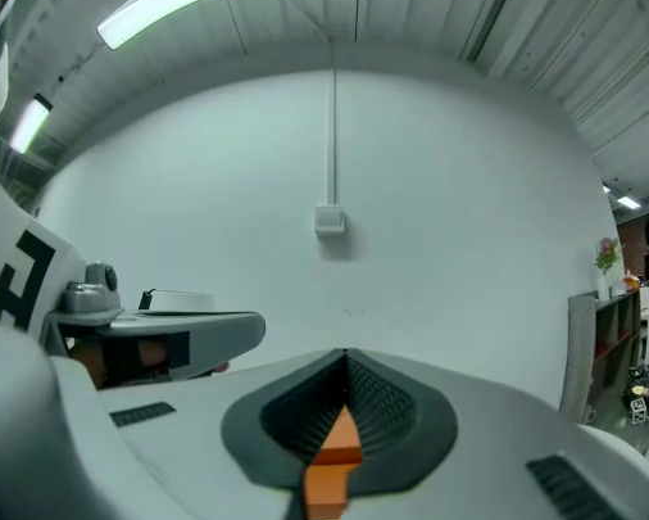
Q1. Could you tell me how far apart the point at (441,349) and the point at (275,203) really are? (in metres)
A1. 0.697 metres.

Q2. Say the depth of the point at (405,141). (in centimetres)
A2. 61.3 centimetres.

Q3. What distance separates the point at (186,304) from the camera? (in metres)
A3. 0.372 metres.

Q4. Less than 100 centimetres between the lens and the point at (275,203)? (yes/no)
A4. Yes.

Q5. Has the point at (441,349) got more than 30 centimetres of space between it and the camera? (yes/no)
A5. Yes.

